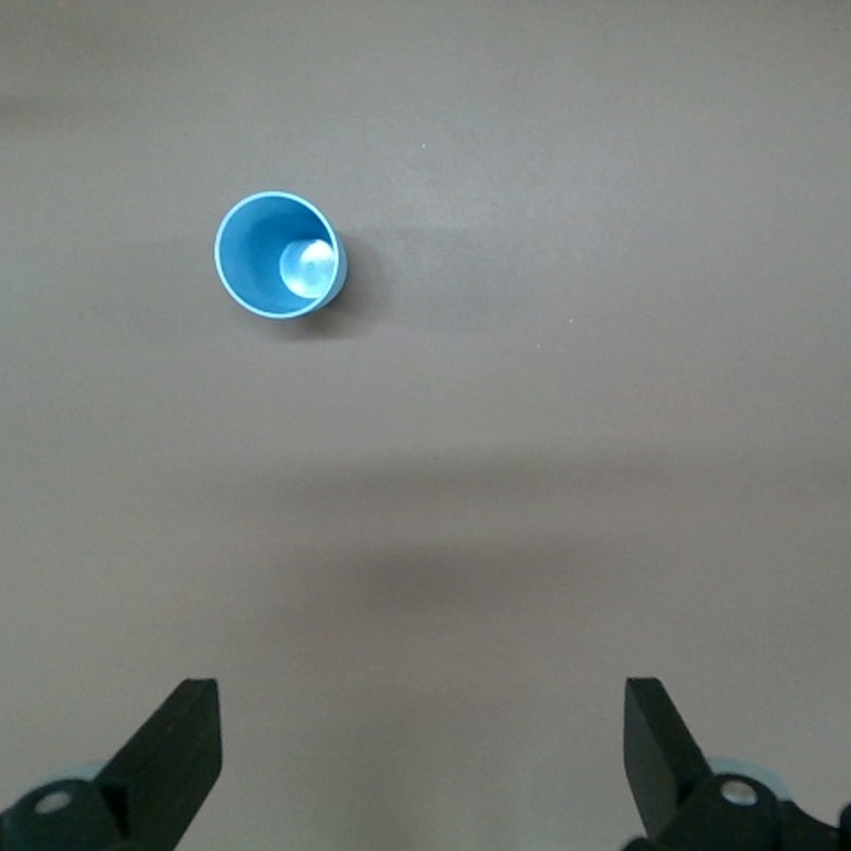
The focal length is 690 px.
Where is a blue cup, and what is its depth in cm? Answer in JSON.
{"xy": [279, 252], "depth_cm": 52.4}
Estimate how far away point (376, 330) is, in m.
0.55
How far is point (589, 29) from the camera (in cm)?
50.7
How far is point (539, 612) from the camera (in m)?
0.58
